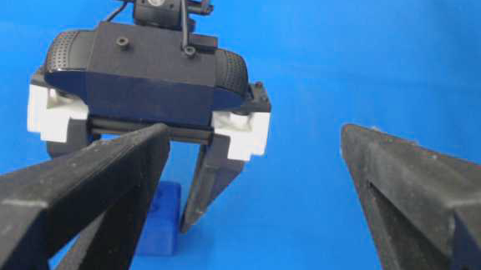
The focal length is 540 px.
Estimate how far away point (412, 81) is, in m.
0.585
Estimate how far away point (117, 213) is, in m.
0.129
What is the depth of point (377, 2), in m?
0.672
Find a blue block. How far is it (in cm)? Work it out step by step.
Pixel: (159, 238)
Edges: (155, 255), (163, 182)
Apparent span = sqrt((163 - 155)^2 + (255 - 182)^2) = 73 px
Physical span ≈ 5.2 cm
Depth = focal length * physical span / apparent span = 540 * 5.2 / 73 = 38.5 cm
